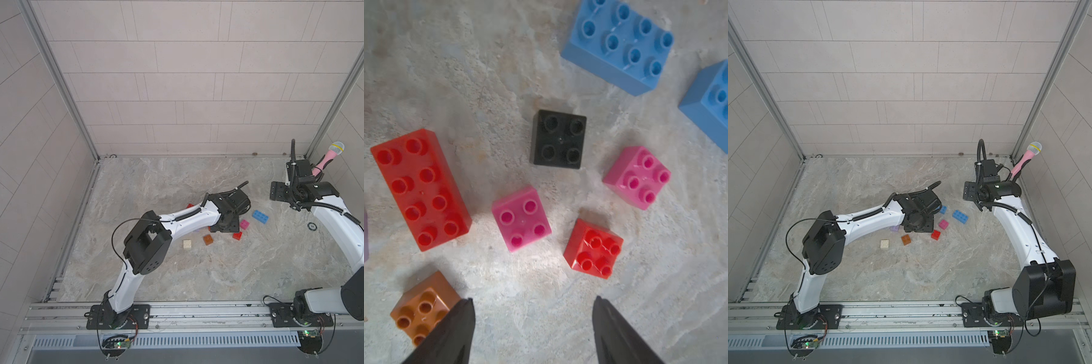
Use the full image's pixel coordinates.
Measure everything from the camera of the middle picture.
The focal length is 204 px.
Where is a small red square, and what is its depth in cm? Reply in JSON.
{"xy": [592, 249], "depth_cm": 14.4}
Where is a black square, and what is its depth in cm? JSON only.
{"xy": [560, 138], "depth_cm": 13.0}
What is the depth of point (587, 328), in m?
0.177
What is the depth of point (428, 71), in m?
0.121
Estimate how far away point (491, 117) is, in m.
0.132
